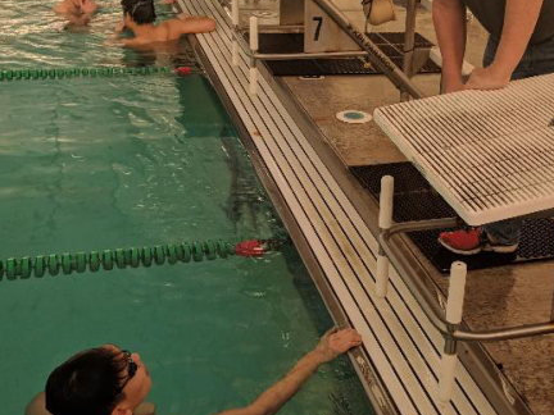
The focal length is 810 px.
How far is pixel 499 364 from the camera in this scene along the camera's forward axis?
267 centimetres

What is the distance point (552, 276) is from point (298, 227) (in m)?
1.27

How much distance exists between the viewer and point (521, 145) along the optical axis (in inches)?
77.0

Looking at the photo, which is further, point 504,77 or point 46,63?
point 46,63

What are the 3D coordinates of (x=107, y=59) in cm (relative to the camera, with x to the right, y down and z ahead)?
(-138, -122, 678)

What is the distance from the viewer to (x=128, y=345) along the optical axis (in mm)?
3554

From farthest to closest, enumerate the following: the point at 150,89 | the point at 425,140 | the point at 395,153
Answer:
the point at 150,89, the point at 395,153, the point at 425,140

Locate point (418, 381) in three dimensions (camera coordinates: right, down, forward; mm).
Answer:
(489, 597, 2779)

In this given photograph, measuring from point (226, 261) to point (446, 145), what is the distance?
7.09 feet

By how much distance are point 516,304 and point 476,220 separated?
145cm

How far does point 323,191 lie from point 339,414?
143 cm

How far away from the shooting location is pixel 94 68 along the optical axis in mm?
6489

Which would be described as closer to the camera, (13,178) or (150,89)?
(13,178)

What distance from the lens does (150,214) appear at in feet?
14.8

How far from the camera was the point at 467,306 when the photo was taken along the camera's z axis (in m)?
3.02

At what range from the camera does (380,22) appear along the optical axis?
5.44 metres

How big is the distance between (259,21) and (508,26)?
4929mm

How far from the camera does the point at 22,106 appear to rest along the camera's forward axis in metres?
5.83

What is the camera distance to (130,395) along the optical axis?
8.04 ft

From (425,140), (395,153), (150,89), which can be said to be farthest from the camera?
(150,89)

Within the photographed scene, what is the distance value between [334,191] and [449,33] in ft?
4.25

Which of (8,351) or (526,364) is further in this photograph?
(8,351)

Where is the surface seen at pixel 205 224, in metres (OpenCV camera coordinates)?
(-0.37, 0.09, 4.40)
